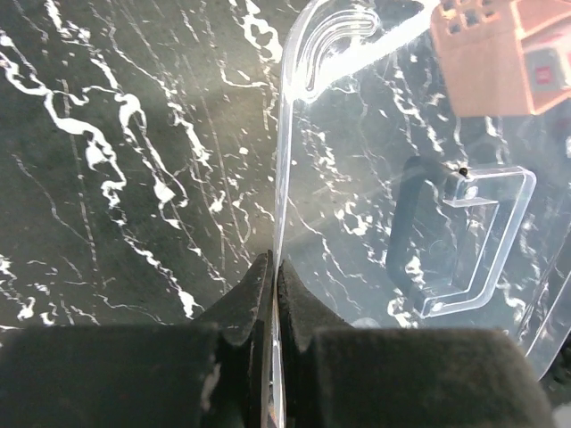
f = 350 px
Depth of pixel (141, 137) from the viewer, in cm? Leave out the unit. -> 29.3
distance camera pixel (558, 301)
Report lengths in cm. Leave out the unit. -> 49.2
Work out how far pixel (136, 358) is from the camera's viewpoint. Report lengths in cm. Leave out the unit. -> 3.2
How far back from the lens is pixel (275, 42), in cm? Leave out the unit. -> 30.1
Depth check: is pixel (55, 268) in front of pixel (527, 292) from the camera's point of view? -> Yes.
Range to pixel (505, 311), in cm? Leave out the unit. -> 47.2
